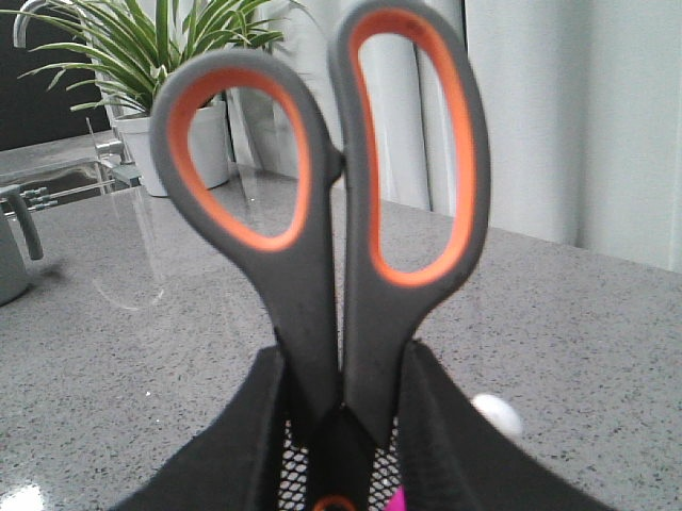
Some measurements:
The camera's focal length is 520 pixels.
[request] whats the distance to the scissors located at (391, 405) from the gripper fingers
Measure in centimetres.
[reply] It's 1.5 centimetres.
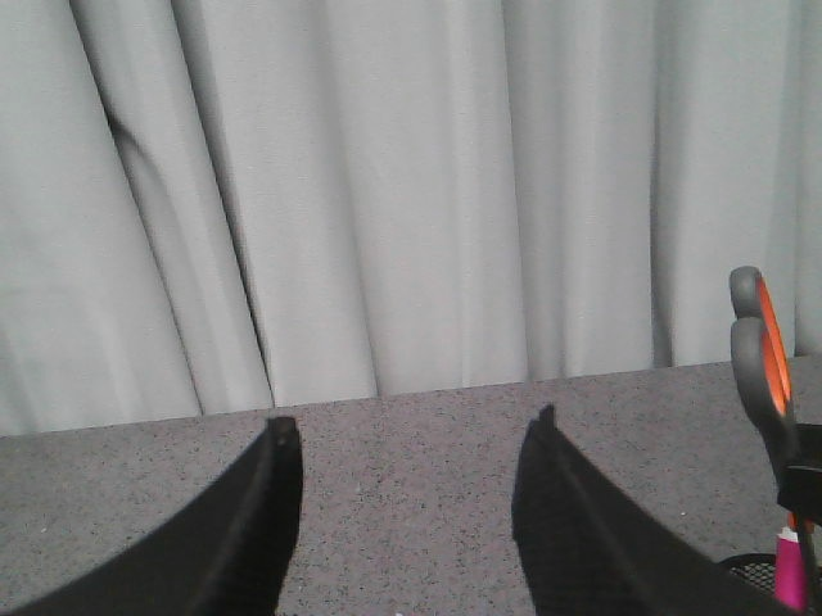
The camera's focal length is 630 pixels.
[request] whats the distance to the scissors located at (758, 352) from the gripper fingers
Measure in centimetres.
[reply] It's 20.3 centimetres.
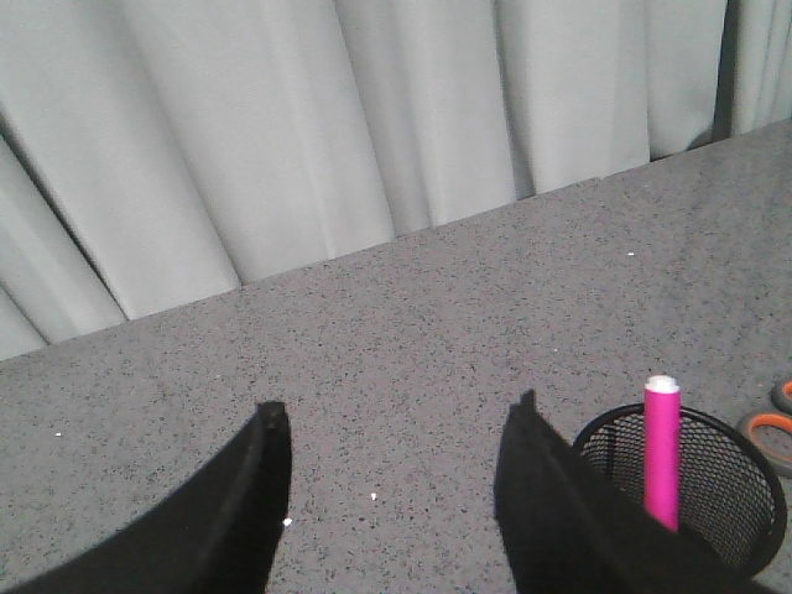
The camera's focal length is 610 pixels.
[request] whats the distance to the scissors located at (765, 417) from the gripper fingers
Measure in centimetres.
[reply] It's 36.1 centimetres.
